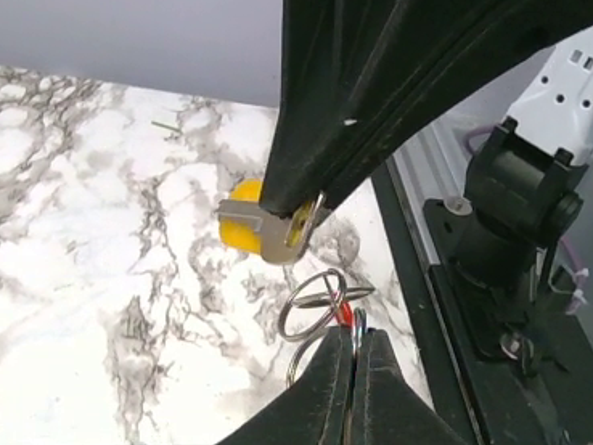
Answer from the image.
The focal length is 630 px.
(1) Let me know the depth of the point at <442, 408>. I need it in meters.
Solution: 0.436 m
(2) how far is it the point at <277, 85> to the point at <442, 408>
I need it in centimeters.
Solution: 44.6 cm
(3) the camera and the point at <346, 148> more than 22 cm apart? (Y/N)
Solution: N
